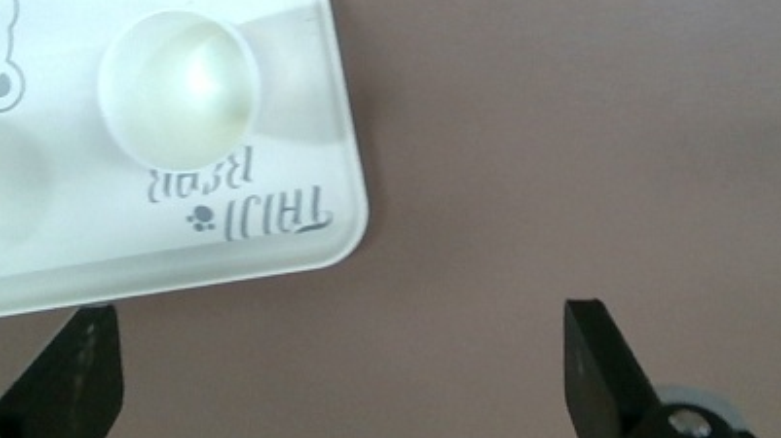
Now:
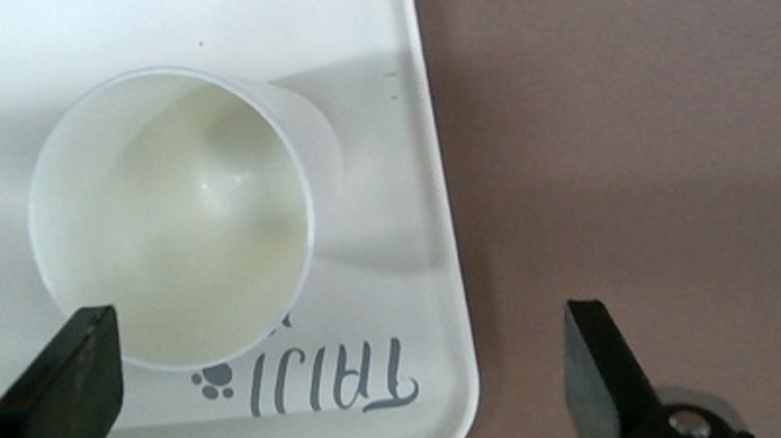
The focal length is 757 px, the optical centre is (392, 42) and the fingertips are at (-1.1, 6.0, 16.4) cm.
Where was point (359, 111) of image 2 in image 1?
[291, 42]
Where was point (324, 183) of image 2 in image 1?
[271, 87]
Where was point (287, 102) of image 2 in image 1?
[247, 36]
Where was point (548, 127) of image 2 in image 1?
[409, 50]
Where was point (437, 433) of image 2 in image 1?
[343, 240]
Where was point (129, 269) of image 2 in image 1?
[155, 138]
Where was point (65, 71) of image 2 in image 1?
[101, 21]
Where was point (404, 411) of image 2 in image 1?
[322, 231]
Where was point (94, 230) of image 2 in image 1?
[132, 108]
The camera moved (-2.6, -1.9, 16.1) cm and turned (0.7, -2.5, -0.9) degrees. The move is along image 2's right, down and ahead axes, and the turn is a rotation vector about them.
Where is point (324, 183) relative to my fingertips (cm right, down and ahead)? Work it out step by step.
Match in image 1: (271, 87)
Lens distortion: small
With the camera's turn undone = (271, 87) rotated by (-0.7, 2.5, 0.9) degrees = (304, 94)
Shift in y = 94 - 183 = -89 px
Pixels from centre = 94 - 42 = 52 px
Depth = (focal length * move down - pixels from centre * move ahead) / shift = (757 * (-1.9) - 52 * 16.1) / (-89) = (-1438.3 - 837.2) / (-89) = -2275.5 / (-89) = 25.6 cm
Right of the camera = (x - centre x) * depth / focal length = (324 - 392) * 25.6 / 757 = -2.3 cm
Down from the camera = (y - centre y) * depth / focal length = (183 - 42) * 25.6 / 757 = 4.8 cm
Offset = (right, down, depth) - fingertips = (-2.3, 4.8, 25.6) - (-1.1, 6.0, 16.4) = (-1.2, -1.2, 9.2) cm
Would the fingertips close on that exact spot? no
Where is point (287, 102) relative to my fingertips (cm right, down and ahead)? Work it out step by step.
Match in image 1: (247, 36)
Lens distortion: small
With the camera's turn undone = (247, 36) rotated by (-0.7, 2.5, 0.9) degrees = (281, 43)
Shift in y = 43 - 102 = -59 px
Pixels from centre = 43 - 42 = 1 px
Depth = (focal length * move down - pixels from centre * move ahead) / shift = (757 * (-1.9) - 1 * 16.1) / (-59) = (-1438.3 - 16.1) / (-59) = -1454.4 / (-59) = 24.7 cm
Right of the camera = (x - centre x) * depth / focal length = (287 - 392) * 24.7 / 757 = -3.4 cm
Down from the camera = (y - centre y) * depth / focal length = (102 - 42) * 24.7 / 757 = 2.0 cm
Offset = (right, down, depth) - fingertips = (-3.4, 2.0, 24.7) - (-1.1, 6.0, 16.4) = (-2.3, -4.0, 8.3) cm
Would the fingertips close on that exact spot? no
